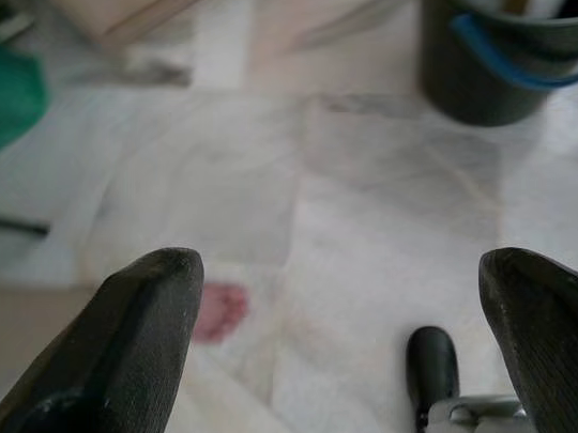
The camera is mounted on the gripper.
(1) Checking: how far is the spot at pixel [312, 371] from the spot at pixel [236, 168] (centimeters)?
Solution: The distance is about 37.3 centimeters.
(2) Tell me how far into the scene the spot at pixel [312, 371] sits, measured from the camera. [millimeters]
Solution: The depth is 651 millimeters.
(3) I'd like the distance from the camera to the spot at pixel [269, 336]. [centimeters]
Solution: Roughly 68.0 centimeters from the viewpoint.
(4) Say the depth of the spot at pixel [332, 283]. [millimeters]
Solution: Its depth is about 683 millimeters.
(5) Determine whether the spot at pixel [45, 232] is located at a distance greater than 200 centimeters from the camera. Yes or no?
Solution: no
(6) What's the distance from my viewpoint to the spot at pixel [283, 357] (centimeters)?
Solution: It's 66.6 centimeters away.
